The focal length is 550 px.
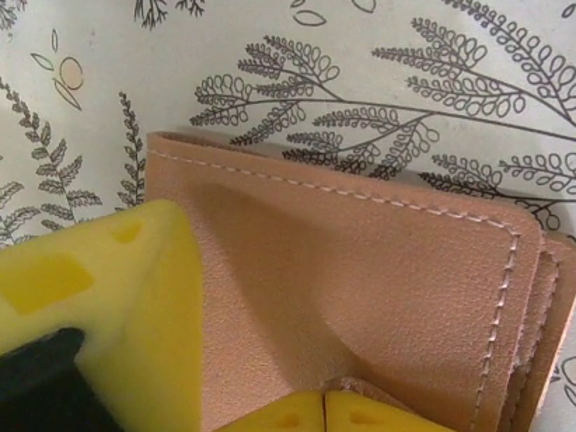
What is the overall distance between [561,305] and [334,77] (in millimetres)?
53

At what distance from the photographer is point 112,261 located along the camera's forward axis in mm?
72

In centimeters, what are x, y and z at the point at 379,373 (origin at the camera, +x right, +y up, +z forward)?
(1.6, -2.8, 9.6)

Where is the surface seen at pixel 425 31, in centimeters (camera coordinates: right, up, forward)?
(2.2, 3.0, 8.6)

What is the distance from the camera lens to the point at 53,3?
125 millimetres

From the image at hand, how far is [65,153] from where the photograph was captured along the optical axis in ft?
0.441

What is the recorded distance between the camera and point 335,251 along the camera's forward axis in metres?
0.096

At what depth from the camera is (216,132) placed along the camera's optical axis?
111 mm

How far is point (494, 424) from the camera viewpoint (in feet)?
0.288

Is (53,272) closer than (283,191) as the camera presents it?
Yes

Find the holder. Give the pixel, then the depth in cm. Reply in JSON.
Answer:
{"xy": [384, 296], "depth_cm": 9.3}

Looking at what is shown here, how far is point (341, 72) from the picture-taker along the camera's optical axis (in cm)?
9.5

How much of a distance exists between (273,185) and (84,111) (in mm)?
56

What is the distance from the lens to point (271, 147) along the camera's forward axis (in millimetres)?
106

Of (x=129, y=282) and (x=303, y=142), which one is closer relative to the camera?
(x=129, y=282)

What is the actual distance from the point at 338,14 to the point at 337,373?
0.064 meters

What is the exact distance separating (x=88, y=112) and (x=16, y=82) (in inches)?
0.99
